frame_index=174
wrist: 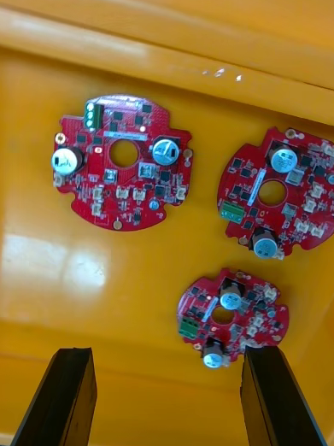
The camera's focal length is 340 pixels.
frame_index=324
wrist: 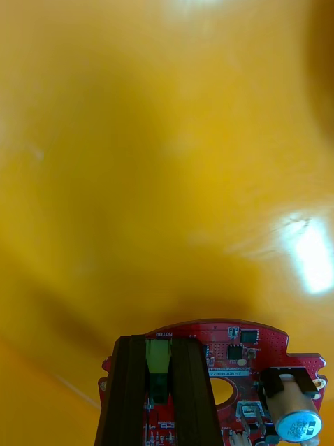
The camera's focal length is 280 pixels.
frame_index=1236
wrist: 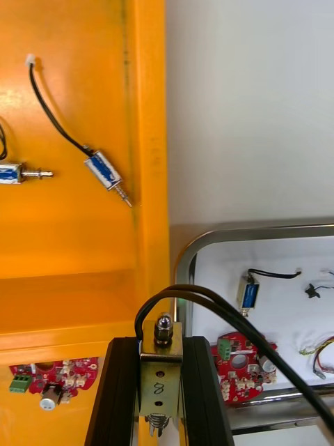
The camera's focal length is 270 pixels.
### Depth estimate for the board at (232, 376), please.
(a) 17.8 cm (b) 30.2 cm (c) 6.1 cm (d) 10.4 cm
b

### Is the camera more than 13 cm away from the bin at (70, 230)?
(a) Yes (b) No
a

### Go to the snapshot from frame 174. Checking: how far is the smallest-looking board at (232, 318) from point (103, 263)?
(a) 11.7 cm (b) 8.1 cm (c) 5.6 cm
a

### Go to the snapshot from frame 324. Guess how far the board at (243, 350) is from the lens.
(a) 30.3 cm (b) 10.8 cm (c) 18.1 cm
b

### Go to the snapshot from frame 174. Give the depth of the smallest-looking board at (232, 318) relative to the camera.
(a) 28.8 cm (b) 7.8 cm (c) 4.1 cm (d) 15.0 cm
a

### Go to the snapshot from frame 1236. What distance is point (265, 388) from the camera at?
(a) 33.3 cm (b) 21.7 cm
a

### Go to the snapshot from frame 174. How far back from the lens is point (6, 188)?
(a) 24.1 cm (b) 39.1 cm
a

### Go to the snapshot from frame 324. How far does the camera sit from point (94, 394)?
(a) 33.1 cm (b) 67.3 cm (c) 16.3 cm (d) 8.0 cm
c

